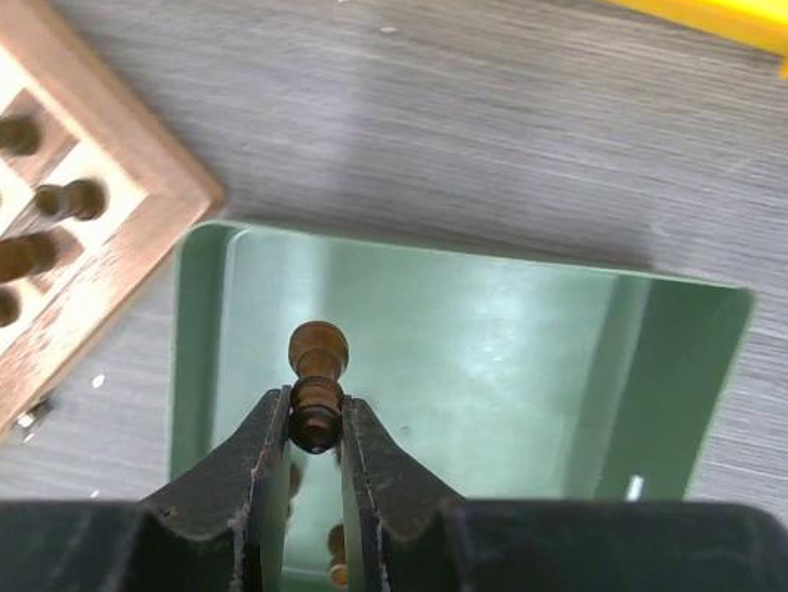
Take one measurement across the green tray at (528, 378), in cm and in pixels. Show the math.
Real size ≈ 19.5 cm
Edge pixels: (176, 347), (723, 384)
Apparent size = √((723 − 176)² + (384 − 347)²) = 548 px
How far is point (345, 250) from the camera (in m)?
0.257
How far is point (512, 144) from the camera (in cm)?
24.2
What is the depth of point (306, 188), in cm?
25.2
